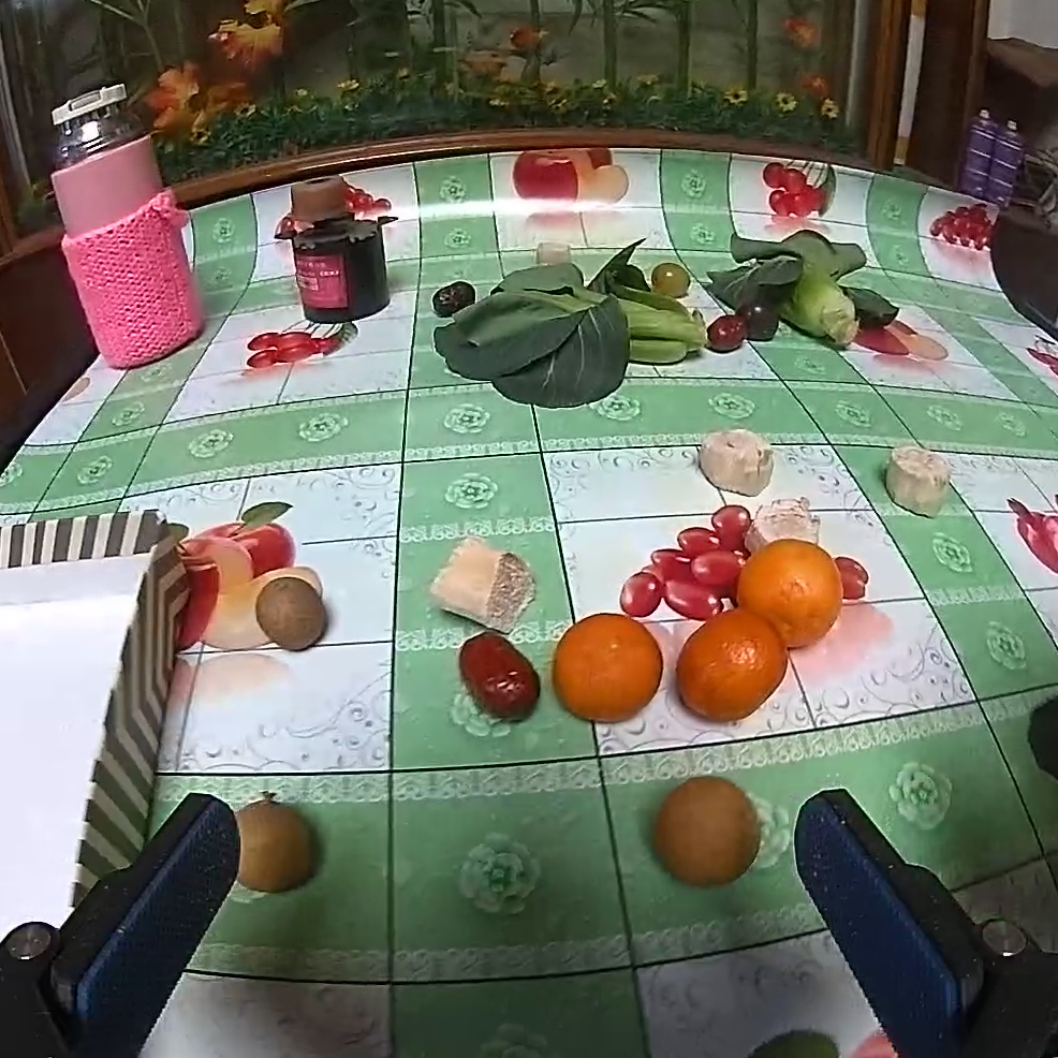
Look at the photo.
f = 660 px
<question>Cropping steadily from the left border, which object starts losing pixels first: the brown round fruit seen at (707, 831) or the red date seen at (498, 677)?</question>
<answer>the red date</answer>
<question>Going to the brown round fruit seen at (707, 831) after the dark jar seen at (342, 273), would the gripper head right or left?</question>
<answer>right</answer>
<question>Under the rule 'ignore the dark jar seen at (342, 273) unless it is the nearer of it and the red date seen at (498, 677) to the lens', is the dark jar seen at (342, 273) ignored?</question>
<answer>yes</answer>
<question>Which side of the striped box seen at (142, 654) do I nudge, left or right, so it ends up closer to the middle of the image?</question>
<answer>left</answer>
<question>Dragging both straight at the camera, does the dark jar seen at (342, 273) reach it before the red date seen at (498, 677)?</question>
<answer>no</answer>
